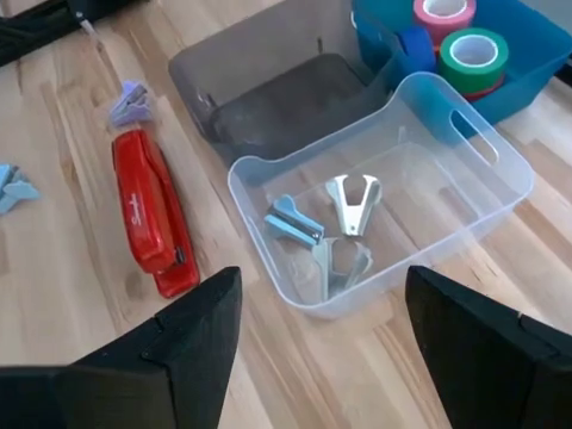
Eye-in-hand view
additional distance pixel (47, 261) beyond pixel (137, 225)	7.6 centimeters
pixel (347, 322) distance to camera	31.9 centimeters
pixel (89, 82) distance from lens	52.2 centimeters
